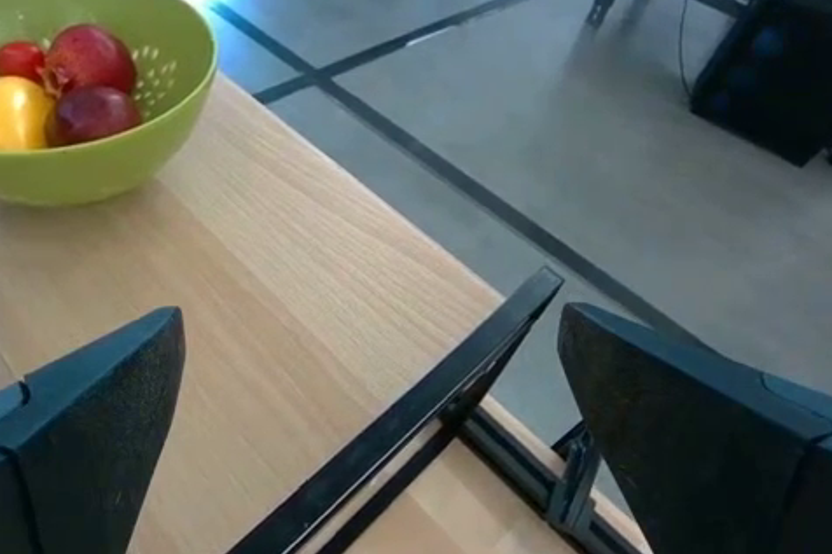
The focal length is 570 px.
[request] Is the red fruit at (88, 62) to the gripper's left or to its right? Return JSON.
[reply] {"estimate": "left"}
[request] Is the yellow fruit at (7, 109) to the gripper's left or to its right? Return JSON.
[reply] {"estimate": "left"}
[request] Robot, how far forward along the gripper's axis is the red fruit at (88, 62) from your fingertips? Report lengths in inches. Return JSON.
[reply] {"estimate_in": 8.0}
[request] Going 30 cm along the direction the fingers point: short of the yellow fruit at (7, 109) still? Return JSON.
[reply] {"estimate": false}
